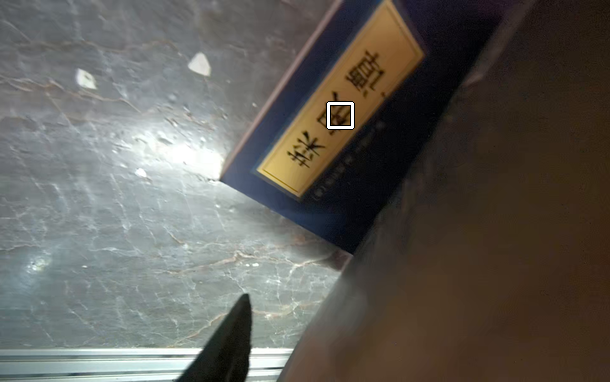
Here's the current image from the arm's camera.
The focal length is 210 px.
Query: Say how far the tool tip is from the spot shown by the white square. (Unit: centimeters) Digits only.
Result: 8.6
